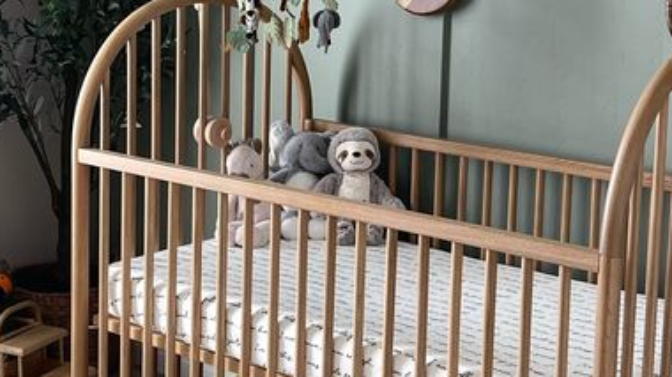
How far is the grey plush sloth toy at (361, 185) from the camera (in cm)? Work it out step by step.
Edges: (354, 126), (354, 244)
Physical size ≈ 25.0 cm
Apparent size = 244 - 126 = 118 px
Focal length ≈ 1290 px
Distance = focal length × physical size / apparent size = 1290 × 25.0 / 118 = 273.3 cm
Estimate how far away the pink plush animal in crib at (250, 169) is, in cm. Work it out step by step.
Edges: (247, 140), (253, 246)
Physical size ≈ 22.4 cm
Apparent size = √((253 - 247)² + (246 - 140)²) = 106 px
Distance = focal length × physical size / apparent size = 1290 × 22.4 / 106 = 272.6 cm
